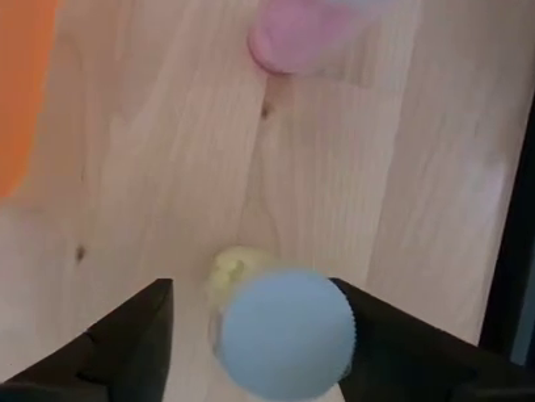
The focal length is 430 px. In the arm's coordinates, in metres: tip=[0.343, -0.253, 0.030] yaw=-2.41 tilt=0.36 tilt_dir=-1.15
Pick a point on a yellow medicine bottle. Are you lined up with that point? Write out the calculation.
Yellow medicine bottle: pixel (287, 334)
Spot straight below the gripper: (244, 302)
Offset right in the image ≈ 0.003 m
Offset up in the image ≈ -0.001 m
Image right, in the arm's axes = (cos(yaw), sin(yaw)) = (cos(-2.41), sin(-2.41)) = (-0.744, -0.668)
Image up, in the arm's axes = (-sin(yaw), cos(yaw)) = (0.668, -0.744)
Move = offset right × image right + offset up × image up = 0.003 × (-0.744, -0.668) + (-0.001) × (0.668, -0.744) = (-0.003, -0.001) m
New position = tip + move = (0.343, -0.253) + (-0.003, -0.001) = (0.340, -0.254) m
Distance to move = √((-0.003)² + (-0.001)²) = 0.003 m
Lined up (within 0.02 m)? 0.003 < 0.02, so yes
